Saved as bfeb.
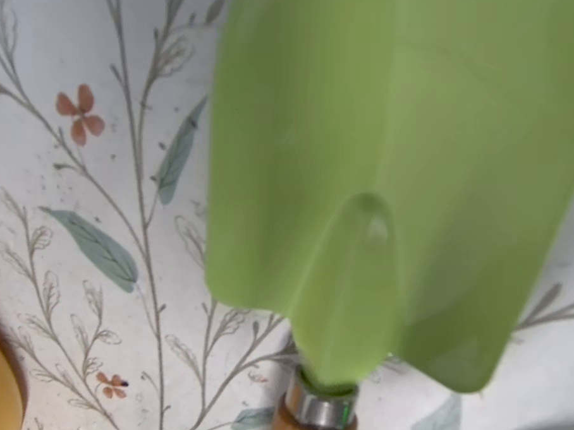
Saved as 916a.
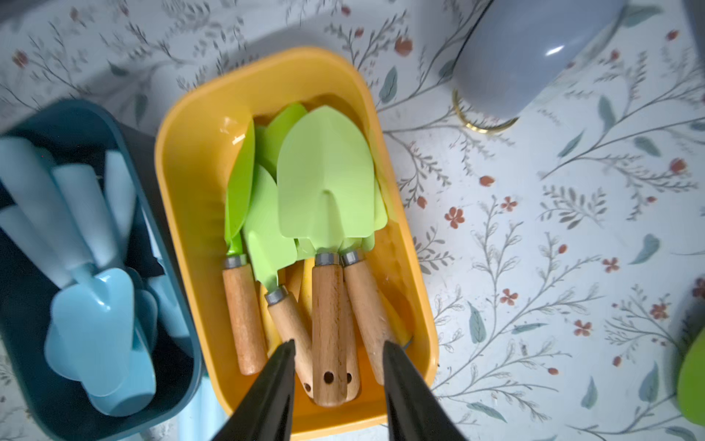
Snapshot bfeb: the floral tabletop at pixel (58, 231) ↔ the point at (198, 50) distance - 7.2 centimeters
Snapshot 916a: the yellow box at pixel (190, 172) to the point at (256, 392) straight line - 17.7 centimeters
